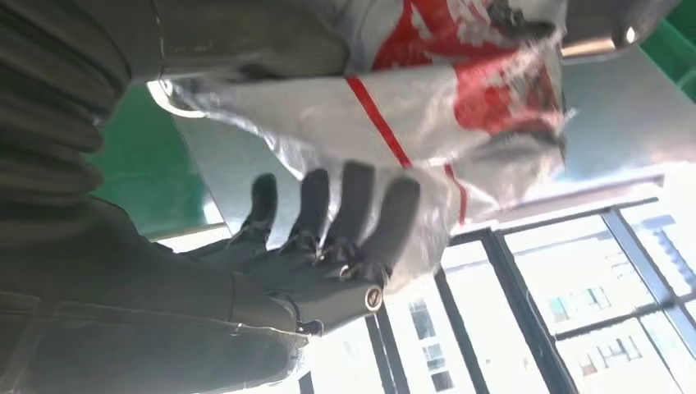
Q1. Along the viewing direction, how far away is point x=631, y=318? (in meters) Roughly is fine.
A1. 2.12 m

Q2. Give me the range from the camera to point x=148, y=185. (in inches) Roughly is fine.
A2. 16 in

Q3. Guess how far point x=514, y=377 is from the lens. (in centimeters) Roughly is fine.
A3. 205 cm

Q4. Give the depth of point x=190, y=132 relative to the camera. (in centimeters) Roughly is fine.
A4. 30 cm

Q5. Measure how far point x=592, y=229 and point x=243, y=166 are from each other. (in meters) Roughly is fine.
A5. 2.74 m

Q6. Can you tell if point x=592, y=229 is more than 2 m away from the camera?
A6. yes

